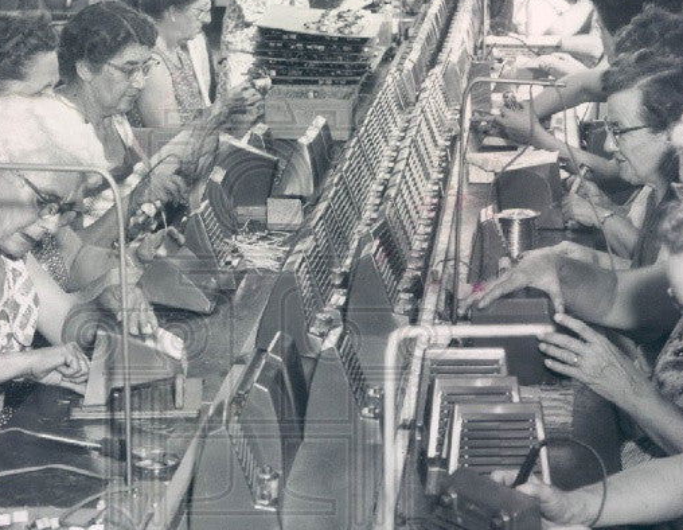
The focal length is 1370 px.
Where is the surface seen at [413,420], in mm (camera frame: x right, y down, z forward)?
(140, 303, 2678)

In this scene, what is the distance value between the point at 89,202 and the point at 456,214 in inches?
40.0

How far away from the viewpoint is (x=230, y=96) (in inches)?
173

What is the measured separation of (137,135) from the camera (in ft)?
14.1

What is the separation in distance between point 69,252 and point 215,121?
875 millimetres

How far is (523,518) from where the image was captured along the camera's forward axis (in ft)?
7.10

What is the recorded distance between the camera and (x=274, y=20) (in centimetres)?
459

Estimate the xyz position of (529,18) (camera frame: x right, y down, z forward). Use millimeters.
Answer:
(648, -853, 4880)

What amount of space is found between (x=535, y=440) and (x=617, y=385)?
346mm

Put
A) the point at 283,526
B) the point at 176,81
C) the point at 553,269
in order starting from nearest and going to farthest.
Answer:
the point at 283,526 < the point at 553,269 < the point at 176,81

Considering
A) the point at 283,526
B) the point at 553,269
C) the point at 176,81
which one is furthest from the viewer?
the point at 176,81

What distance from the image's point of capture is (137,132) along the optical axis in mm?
4316

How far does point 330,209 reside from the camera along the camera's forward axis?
11.2 feet

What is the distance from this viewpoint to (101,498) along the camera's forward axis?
2.43 metres

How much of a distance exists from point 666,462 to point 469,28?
11.6 ft

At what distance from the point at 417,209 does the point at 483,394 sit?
1386 millimetres

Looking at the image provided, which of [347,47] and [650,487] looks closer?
[650,487]

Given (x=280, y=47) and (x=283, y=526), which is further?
(x=280, y=47)

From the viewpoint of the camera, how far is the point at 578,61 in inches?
184

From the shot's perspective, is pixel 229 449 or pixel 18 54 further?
pixel 18 54

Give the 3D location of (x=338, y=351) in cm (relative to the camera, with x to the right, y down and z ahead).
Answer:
(-1, 17, 273)

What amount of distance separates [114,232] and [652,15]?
1.56m

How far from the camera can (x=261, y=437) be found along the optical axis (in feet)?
7.65
